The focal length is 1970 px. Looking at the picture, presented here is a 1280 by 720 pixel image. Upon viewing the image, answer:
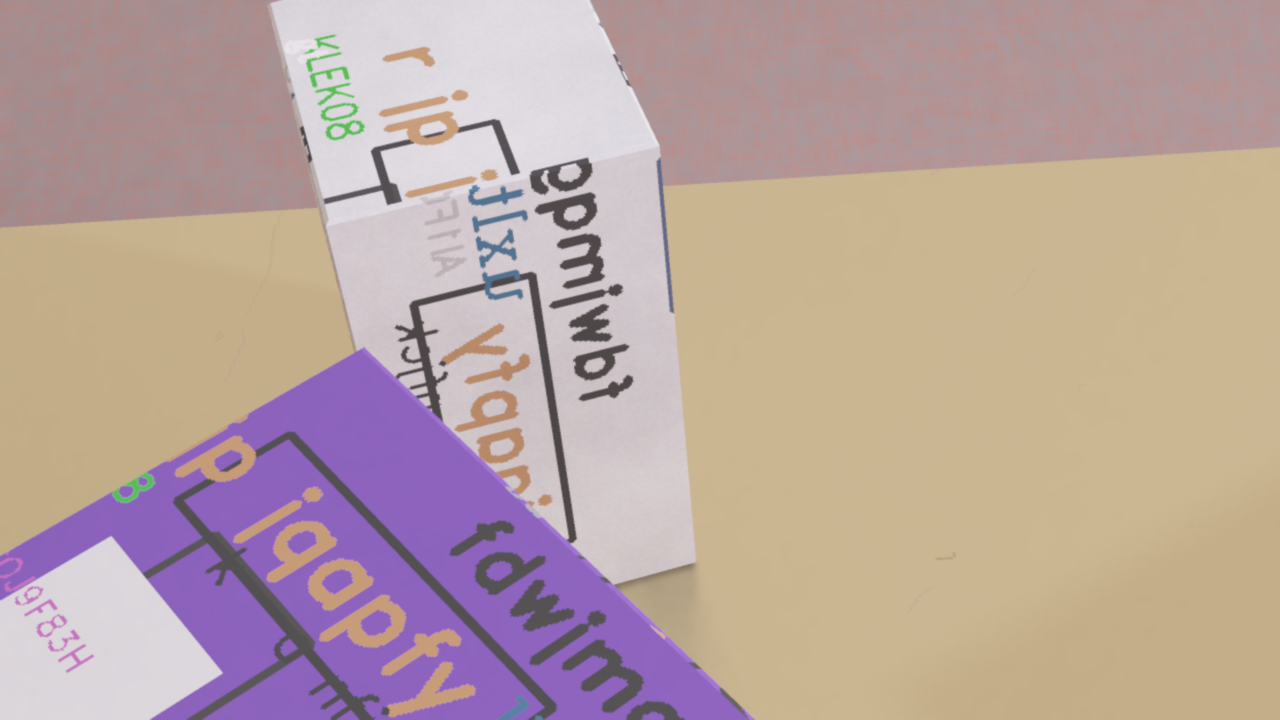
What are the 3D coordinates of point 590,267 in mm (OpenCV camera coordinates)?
(-10, -18, 384)

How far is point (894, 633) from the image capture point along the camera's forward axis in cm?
43.7

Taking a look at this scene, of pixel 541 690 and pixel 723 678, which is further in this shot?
pixel 723 678

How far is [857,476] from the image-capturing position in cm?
47.0

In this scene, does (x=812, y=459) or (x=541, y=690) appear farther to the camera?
(x=812, y=459)

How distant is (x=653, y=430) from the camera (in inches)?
16.54

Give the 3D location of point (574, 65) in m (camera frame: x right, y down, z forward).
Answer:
(-0.013, -0.058, 0.387)

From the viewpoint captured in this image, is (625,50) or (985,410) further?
(625,50)

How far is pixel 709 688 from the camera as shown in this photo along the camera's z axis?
0.569 ft

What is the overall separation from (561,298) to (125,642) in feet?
0.693

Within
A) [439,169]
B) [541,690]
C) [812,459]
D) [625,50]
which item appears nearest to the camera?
[541,690]

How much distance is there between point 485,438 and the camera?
40.8 centimetres

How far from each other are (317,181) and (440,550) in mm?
192

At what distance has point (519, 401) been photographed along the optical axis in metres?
0.403

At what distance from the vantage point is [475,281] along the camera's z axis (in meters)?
0.378

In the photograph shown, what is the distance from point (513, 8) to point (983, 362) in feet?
0.530

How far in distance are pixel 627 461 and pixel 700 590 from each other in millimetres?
43

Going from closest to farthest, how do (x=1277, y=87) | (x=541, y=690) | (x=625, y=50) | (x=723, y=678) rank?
(x=541, y=690) < (x=723, y=678) < (x=1277, y=87) < (x=625, y=50)

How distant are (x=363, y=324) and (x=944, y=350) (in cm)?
17.7

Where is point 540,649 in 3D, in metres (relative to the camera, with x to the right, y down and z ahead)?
(-0.009, 0.026, 0.178)

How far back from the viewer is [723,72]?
1.957 m

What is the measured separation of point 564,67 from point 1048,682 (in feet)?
0.549

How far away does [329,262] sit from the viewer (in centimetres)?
53.9
